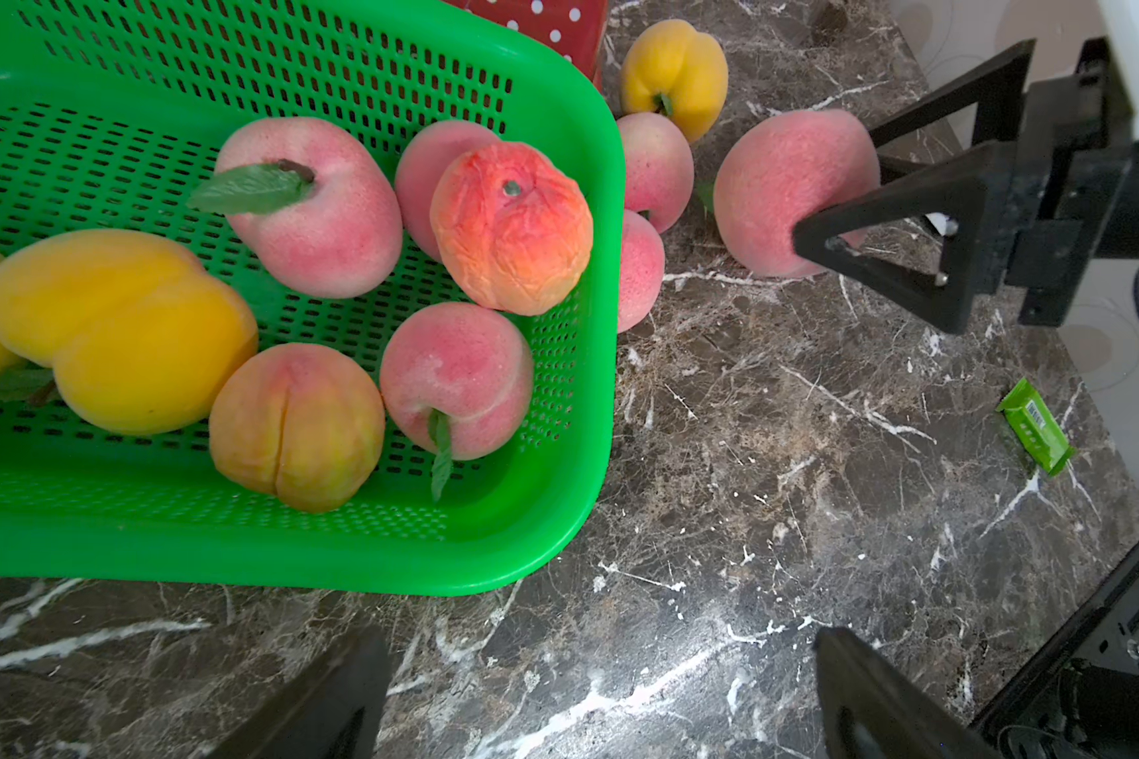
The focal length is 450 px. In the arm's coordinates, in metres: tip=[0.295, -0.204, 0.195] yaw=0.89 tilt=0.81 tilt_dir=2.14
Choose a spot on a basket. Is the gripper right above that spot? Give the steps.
Basket: at (603, 385)
Spot straight below the gripper: (498, 578)
Offset right in the picture ~ 0.032 m
Offset up in the picture ~ 0.085 m
Picture right, in the arm's axes = (cos(yaw), sin(yaw)) = (cos(0.89), sin(0.89)) = (0.629, 0.777)
Picture up, in the arm's axes = (-sin(yaw), cos(yaw)) = (-0.777, 0.629)
Move = offset right * picture right + offset up * picture up = 0.032 * (0.629, 0.777) + 0.085 * (-0.777, 0.629) = (-0.046, 0.078) m
Goal = tip + move = (0.295, -0.204) + (-0.046, 0.078) = (0.249, -0.126) m
Distance to move = sqrt((-0.046)**2 + 0.078**2) = 0.091 m
Lined up (within 0.02 m)? 0.091 >= 0.02, so no
